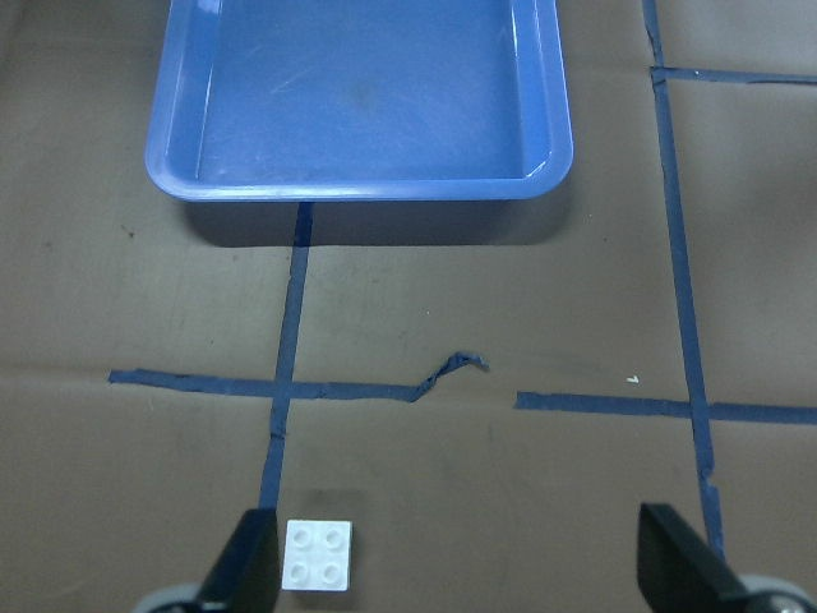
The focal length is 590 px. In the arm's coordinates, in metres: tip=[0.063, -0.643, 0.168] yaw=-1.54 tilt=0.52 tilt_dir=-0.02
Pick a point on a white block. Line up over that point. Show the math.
White block: pixel (319, 545)
Where the gripper would land: (428, 542)
Error right in the image ≈ -0.055 m
Error up in the image ≈ -0.001 m
Image right, in the arm's axes = (cos(yaw), sin(yaw)) = (cos(-1.54), sin(-1.54)) = (0.031, -1.000)
Image up, in the arm's axes = (-sin(yaw), cos(yaw)) = (1.000, 0.031)
Move = error right × image right + error up × image up = -0.055 × (0.031, -1.000) + (-0.001) × (1.000, 0.031) = (-0.003, 0.055) m
Goal = tip + move = (0.063, -0.643) + (-0.003, 0.055) = (0.060, -0.588) m
Distance to move = √((-0.003)² + 0.055²) = 0.055 m
Lined up before the move (within 0.02 m)? 0.055 ≥ 0.02, so no
